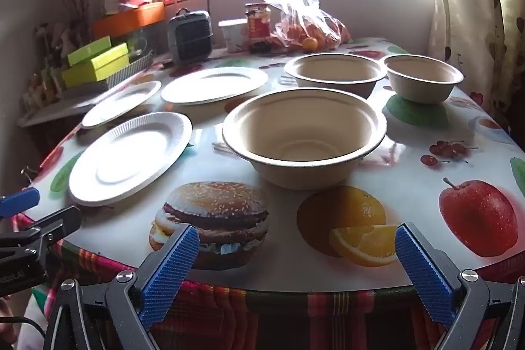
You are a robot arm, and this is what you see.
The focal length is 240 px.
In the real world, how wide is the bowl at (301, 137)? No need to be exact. approximately 11 cm
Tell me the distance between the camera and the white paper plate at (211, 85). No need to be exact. approximately 38 cm
